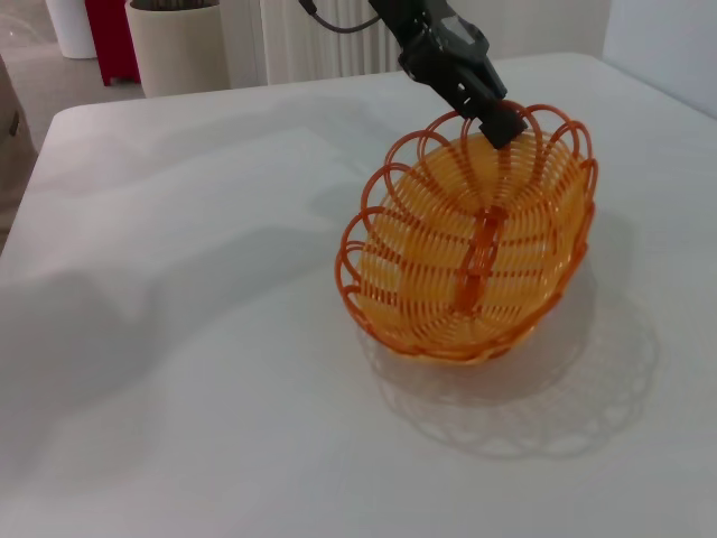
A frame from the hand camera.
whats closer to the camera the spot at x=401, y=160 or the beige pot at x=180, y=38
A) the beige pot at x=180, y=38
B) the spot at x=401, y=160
B)

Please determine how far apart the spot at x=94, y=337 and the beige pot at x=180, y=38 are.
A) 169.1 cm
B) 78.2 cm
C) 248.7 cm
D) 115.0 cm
A)

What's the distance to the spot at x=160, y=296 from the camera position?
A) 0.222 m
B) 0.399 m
B)

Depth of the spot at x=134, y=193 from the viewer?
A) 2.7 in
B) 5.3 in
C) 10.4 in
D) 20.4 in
D)

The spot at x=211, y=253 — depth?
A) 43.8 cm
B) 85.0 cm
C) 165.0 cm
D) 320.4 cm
A)

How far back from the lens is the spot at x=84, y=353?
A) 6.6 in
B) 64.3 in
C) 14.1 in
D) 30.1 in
C)

